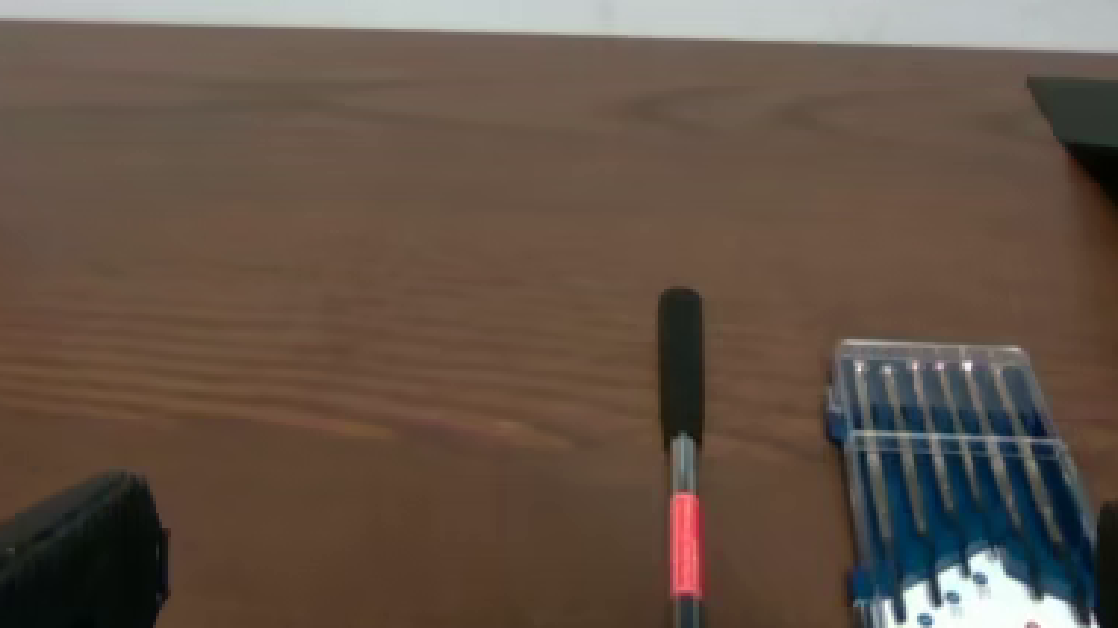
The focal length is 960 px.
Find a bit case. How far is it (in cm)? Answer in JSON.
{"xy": [971, 523], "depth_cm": 28.7}
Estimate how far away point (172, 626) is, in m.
0.27
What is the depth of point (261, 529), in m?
0.30
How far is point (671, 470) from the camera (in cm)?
31.4
